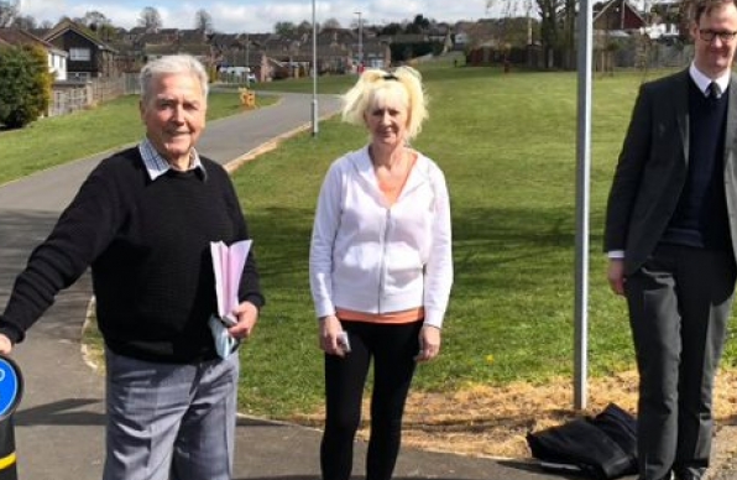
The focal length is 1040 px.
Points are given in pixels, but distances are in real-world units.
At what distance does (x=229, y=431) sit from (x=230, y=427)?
2 centimetres

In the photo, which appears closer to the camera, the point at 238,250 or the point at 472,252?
the point at 238,250

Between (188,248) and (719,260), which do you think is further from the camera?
(719,260)

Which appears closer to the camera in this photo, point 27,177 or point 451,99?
point 27,177

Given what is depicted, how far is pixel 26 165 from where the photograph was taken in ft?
79.3

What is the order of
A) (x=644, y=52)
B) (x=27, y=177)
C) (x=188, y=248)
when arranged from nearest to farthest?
(x=188, y=248), (x=644, y=52), (x=27, y=177)

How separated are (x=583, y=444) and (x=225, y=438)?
2.03m

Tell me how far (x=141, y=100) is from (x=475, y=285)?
24.3 ft

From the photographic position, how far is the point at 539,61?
77.7 meters

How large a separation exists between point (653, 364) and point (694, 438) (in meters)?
0.38

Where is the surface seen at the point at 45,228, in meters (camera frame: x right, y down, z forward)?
(-4.57, -0.17, 14.63)

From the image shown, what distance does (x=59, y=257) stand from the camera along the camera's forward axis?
286 centimetres

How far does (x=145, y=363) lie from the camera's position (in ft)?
10.1

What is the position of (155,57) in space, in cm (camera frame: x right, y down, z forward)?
(-66, -56, 318)

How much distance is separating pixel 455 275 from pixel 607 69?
2.87 metres

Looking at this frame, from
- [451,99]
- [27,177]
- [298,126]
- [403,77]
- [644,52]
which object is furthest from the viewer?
[451,99]

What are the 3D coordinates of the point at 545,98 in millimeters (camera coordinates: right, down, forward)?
(8219, -6558, 47996)

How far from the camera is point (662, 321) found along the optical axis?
13.7 feet

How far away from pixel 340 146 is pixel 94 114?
21496mm

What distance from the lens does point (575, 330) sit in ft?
18.0

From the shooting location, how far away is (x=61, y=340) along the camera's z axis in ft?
26.3

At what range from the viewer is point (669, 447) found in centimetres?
427

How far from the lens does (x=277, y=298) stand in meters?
9.71
